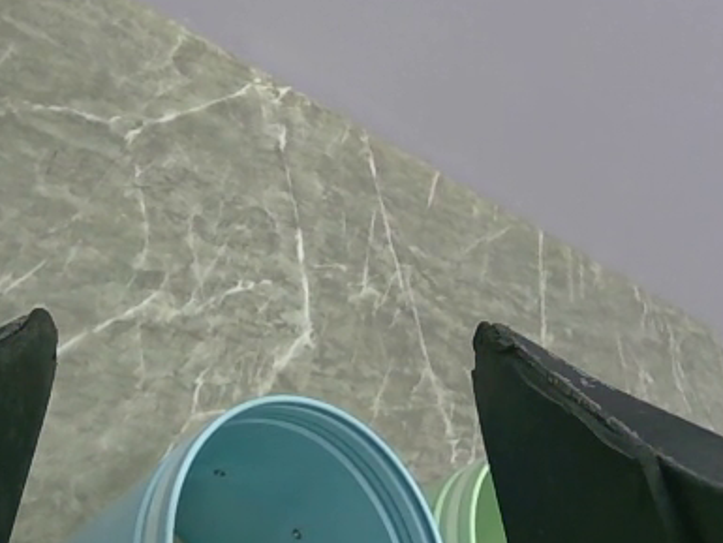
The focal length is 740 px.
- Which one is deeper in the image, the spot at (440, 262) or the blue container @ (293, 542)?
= spot at (440, 262)
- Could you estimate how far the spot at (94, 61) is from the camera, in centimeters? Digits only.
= 50.6
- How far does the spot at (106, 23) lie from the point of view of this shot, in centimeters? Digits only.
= 53.6
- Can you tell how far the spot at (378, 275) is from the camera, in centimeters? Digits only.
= 58.5
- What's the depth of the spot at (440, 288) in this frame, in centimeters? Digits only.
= 62.9
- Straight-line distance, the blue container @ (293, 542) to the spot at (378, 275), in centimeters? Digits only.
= 30.7
